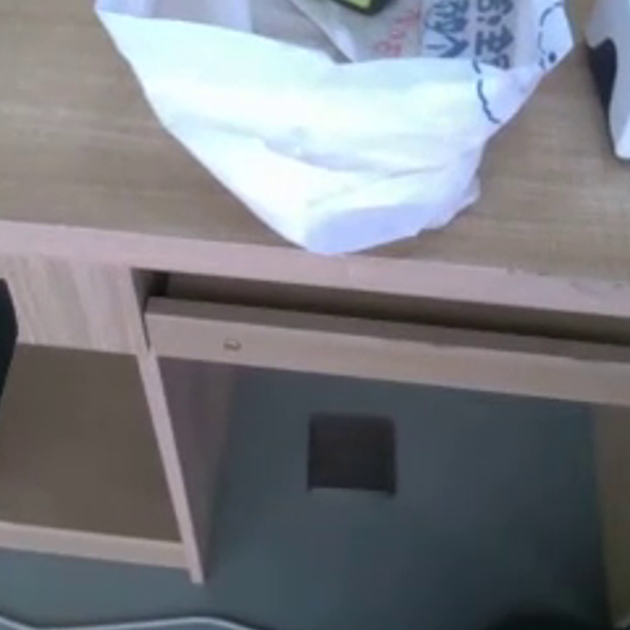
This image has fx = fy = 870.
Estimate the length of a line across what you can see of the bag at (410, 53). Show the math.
True size ≈ 22.5 cm
Edges: (119, 53), (568, 53)
Apparent size = 568 − 119 = 449 px
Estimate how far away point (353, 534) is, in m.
1.08
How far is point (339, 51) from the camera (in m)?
0.52
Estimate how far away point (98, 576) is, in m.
1.05
